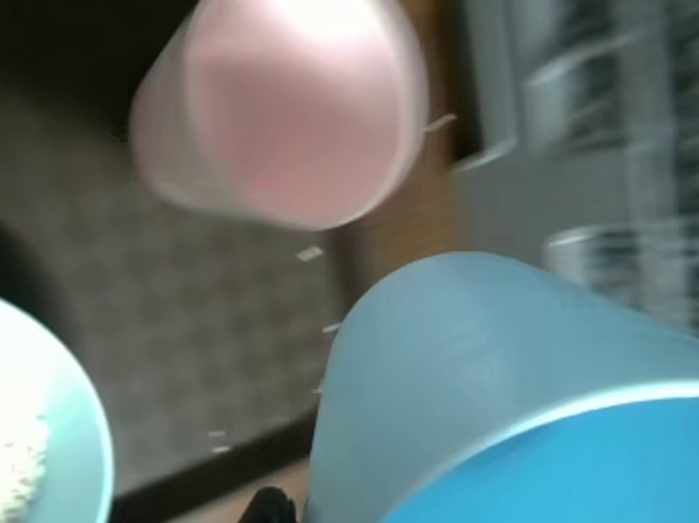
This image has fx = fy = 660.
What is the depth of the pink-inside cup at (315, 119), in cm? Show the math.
Real size ~ 7.5 cm
Endpoints: (184, 24), (399, 180)
Apparent size = sqrt((399 - 184)**2 + (180 - 24)**2) = 266 px
Distance = focal length * real size / apparent size = 660 * 7.5 / 266 = 18.6 cm
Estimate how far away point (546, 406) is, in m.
0.069
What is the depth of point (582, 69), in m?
0.263
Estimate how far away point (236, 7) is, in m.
0.179
